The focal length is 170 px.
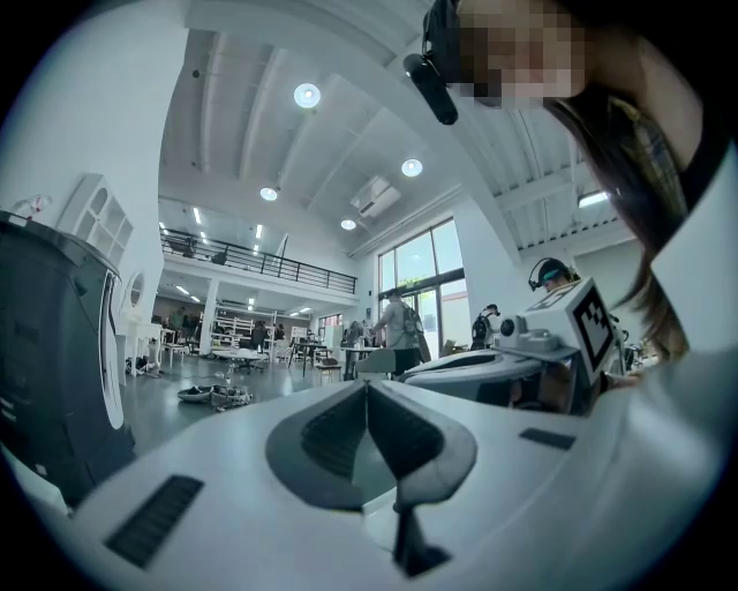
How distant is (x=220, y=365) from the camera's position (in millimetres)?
3172

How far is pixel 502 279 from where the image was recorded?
314.8 centimetres

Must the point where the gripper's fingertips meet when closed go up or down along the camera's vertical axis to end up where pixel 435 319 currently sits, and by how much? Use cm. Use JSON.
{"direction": "down", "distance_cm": 63.6}

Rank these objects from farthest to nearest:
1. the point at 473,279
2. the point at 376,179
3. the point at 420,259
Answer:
the point at 420,259 → the point at 376,179 → the point at 473,279

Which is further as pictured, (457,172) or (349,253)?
(349,253)

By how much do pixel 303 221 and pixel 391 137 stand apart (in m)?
4.12

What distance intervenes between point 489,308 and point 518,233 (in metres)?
1.52

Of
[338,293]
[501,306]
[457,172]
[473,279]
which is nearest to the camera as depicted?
[457,172]

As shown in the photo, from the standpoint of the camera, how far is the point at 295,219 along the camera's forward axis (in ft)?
19.08

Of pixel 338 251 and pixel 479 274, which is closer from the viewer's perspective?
pixel 479 274

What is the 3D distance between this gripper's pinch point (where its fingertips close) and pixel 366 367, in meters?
1.82

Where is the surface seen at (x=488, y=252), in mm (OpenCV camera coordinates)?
(2785, -967, 3421)

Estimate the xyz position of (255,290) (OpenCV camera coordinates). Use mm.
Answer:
(-3697, -140, 5205)

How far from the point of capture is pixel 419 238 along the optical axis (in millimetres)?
5474

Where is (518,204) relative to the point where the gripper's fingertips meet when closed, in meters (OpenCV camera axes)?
(1.825, -1.137, 1.441)

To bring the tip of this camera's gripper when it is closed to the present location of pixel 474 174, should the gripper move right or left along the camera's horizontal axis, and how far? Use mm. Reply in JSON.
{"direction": "right", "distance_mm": 1073}

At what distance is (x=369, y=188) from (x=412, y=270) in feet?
9.40

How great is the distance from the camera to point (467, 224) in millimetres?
3857

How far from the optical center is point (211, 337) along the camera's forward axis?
155.31 inches

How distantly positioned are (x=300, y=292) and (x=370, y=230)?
3.41 m

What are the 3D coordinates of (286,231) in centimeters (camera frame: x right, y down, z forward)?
(-281.4, -223.0, 560.2)

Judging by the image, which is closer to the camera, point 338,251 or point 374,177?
point 374,177

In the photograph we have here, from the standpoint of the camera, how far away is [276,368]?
3832mm

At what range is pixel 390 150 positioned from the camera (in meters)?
3.71

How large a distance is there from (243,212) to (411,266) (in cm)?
582.7

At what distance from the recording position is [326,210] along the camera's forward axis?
6012 millimetres

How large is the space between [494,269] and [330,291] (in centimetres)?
517.9
